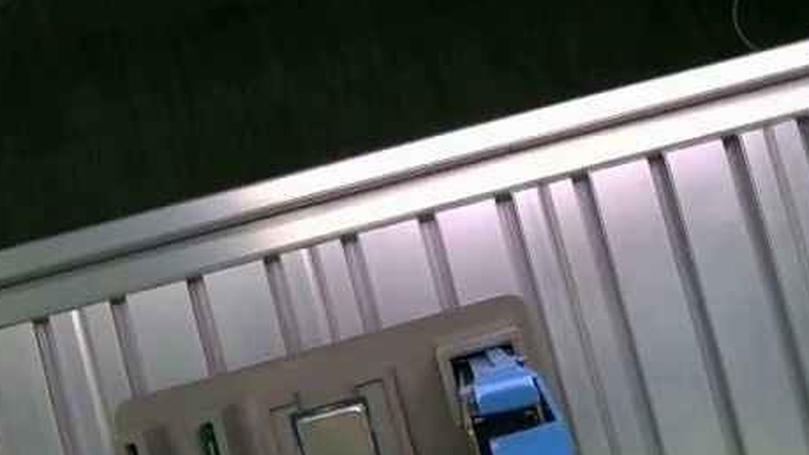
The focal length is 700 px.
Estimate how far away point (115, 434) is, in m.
0.34
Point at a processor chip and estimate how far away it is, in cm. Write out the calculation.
Pixel: (335, 434)
Edge pixels: (301, 452), (372, 434)
Span in the image = √((372 - 301)² + (452 - 434)²) = 73 px
True span ≈ 3.4 cm
Distance from the camera = focal length × true span / span in the image = 700 × 3.4 / 73 = 32.6 cm
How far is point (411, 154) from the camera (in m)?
0.35
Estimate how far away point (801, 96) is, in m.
0.35
